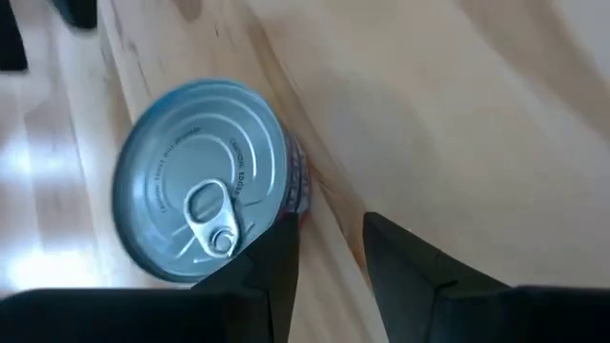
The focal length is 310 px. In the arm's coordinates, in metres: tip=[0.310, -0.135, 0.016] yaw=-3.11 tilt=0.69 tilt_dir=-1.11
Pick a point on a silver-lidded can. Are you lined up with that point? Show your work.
Silver-lidded can: pixel (211, 172)
Where the gripper would land if it went straight down: (350, 233)
Gap right in the image ≈ -0.047 m
Gap up in the image ≈ 0.023 m
Image right, in the arm's axes = (cos(yaw), sin(yaw)) = (cos(-3.11), sin(-3.11)) = (-1.000, -0.032)
Image up, in the arm's axes = (-sin(yaw), cos(yaw)) = (0.032, -1.000)
Move = gap right × image right + gap up × image up = -0.047 × (-1.000, -0.032) + 0.023 × (0.032, -1.000) = (0.048, -0.021) m
New position = tip + move = (0.310, -0.135) + (0.048, -0.021) = (0.358, -0.156) m
Distance to move = √(0.048² + (-0.021)²) = 0.052 m
Lined up (within 0.02 m)? 0.052 ≥ 0.02, so no
